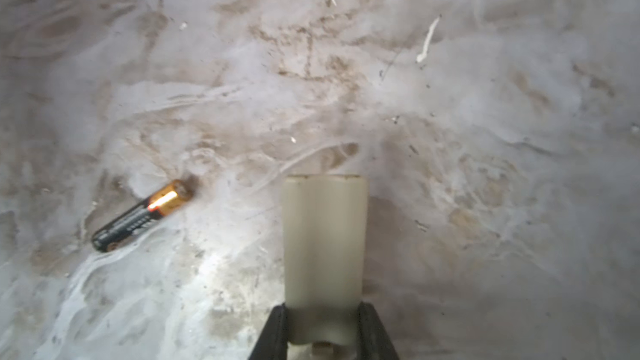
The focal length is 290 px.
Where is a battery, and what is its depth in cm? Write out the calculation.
Location: (165, 202)
Opposite edges: (94, 247), (187, 186)
Size in pixels = sqrt((187 - 94)**2 + (247 - 186)**2) = 111 px
Actual size ~ 4.5 cm
Depth = focal length * actual size / size in pixels = 290 * 4.5 / 111 = 11.8 cm
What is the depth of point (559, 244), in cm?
9.7
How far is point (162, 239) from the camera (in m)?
0.125
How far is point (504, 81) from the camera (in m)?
0.107
